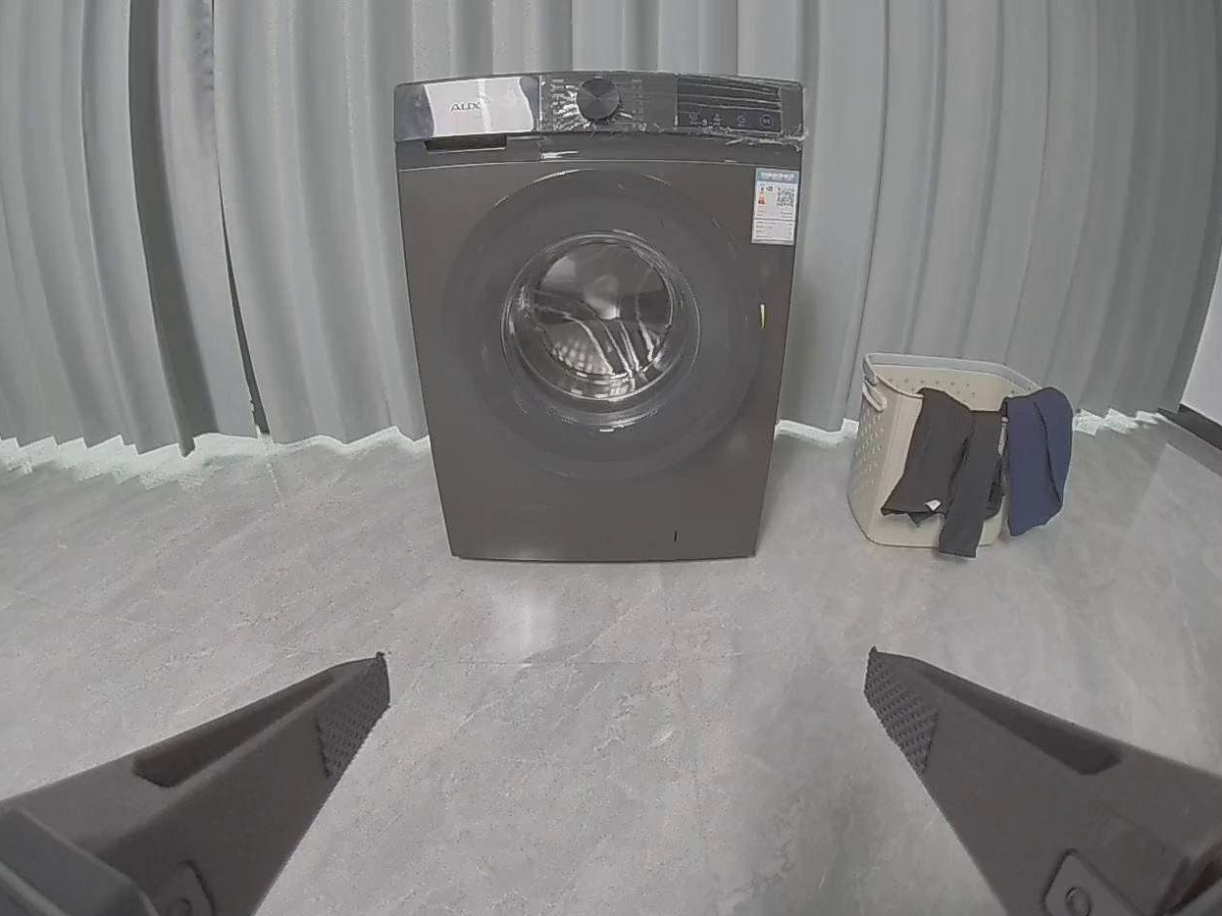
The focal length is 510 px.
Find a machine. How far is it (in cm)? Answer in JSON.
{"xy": [600, 232], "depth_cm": 68.8}
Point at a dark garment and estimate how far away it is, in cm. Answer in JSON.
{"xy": [953, 468], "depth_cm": 81.2}
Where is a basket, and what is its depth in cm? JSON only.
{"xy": [882, 400], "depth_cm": 92.7}
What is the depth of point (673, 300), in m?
0.748
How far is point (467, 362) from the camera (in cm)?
75.0
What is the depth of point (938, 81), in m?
1.063
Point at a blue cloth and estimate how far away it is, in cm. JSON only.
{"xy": [1039, 447], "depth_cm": 79.1}
